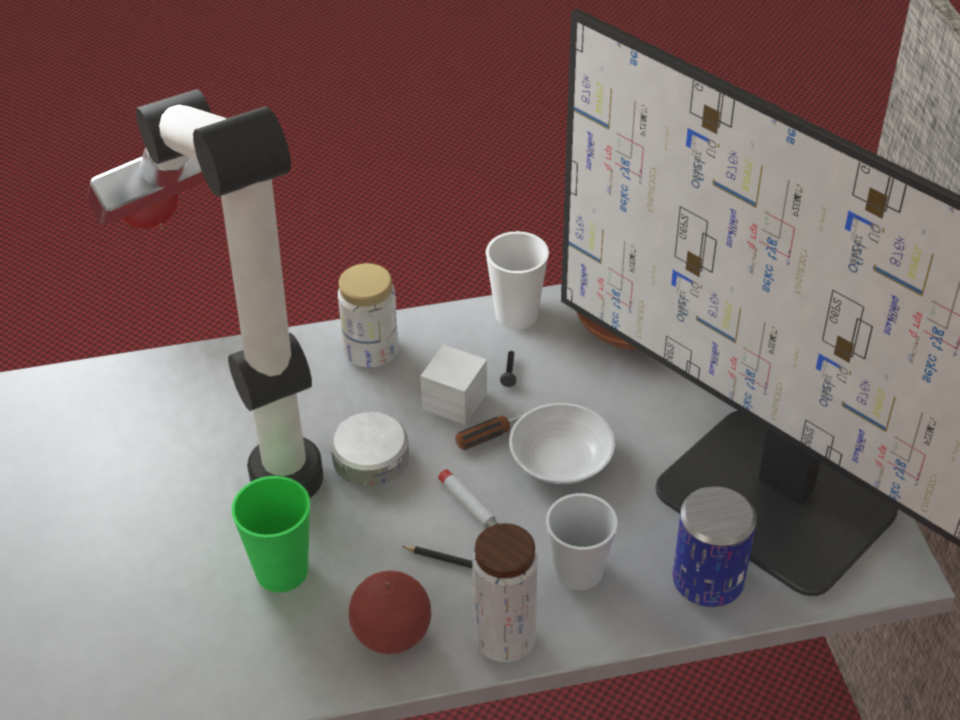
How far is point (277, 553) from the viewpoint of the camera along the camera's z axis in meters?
1.510

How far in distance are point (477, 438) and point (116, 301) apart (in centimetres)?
139.0

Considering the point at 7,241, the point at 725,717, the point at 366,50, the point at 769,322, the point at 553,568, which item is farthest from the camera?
the point at 366,50

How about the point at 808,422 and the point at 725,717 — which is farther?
the point at 725,717

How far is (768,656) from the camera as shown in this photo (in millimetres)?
2315

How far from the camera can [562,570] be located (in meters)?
1.547

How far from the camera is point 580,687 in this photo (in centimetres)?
228.1

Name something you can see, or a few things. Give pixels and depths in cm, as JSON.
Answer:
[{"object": "cup", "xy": [270, 516], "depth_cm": 156.9}, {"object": "jar", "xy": [505, 592], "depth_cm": 141.7}]

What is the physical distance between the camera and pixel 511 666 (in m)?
1.503

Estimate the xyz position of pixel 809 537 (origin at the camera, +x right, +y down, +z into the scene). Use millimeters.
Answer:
(345, 186, 1598)

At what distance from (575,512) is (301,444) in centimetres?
30.2

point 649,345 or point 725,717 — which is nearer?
point 649,345

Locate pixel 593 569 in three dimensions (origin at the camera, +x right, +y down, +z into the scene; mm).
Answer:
(114, 211, 1537)

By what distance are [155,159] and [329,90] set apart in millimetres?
1806

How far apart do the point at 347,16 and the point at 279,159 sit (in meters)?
2.334

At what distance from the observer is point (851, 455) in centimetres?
150.9

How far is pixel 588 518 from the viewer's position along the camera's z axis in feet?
5.135

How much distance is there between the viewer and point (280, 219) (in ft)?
10.004
